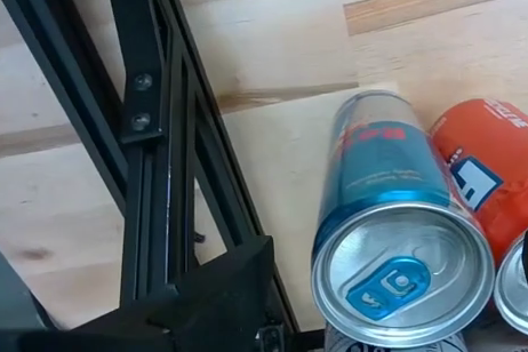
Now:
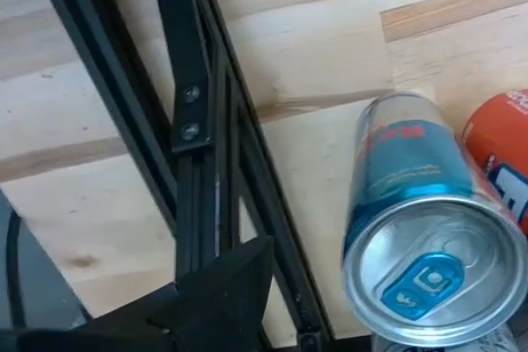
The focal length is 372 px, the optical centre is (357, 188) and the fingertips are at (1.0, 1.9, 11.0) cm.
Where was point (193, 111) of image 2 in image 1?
[145, 100]
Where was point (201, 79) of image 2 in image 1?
[154, 67]
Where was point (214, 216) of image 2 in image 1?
[165, 208]
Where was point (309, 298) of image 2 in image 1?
[271, 291]
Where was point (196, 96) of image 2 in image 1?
[148, 85]
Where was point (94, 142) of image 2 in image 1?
[45, 129]
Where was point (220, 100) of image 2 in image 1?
[174, 89]
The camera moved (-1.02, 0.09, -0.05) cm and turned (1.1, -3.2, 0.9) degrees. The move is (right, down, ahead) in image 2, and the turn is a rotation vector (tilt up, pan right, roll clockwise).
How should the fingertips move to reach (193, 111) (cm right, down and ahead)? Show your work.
Match in image 1: (145, 100)
Lens distortion: small
Corrected for the turn = (145, 100) rotated by (-1.1, 3.2, -0.9) degrees = (171, 113)
Disparity in x = 171 - 193 = -22 px
Pixels from centre = 171 - 357 = -186 px
Depth = (focal length * move right - pixels from centre * move ahead) / disparity = (372 * (-1.02) - (-186) * (-0.05)) / (-22) = (-379.44 - 9.3) / (-22) = -388.74 / (-22) = 17.7 cm
Right of the camera = (x - centre x) * depth / focal length = (193 - 357) * 17.7 / 372 = -7.8 cm
Down from the camera = (y - centre y) * depth / focal length = (111 - 188) * 17.7 / 372 = -3.7 cm
From the fingertips = (right, down, depth) - fingertips = (-7.8, -3.7, 17.7) - (1.0, 1.9, 11.0) = (-8.8, -5.6, 6.7) cm
Between the fingers? no
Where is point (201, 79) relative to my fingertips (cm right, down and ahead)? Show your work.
Match in image 1: (154, 67)
Lens distortion: small
Corrected for the turn = (154, 67) rotated by (-1.1, 3.2, -0.9) degrees = (180, 81)
Disparity in x = 180 - 201 = -21 px
Pixels from centre = 180 - 357 = -177 px
Depth = (focal length * move right - pixels from centre * move ahead) / disparity = (372 * (-1.02) - (-177) * (-0.05)) / (-21) = (-379.44 - 8.85) / (-21) = -388.29 / (-21) = 18.5 cm
Right of the camera = (x - centre x) * depth / focal length = (201 - 357) * 18.5 / 372 = -7.8 cm
Down from the camera = (y - centre y) * depth / focal length = (79 - 188) * 18.5 / 372 = -5.4 cm
From the fingertips = (right, down, depth) - fingertips = (-7.8, -5.4, 18.5) - (1.0, 1.9, 11.0) = (-8.8, -7.3, 7.5) cm
Between the fingers? no
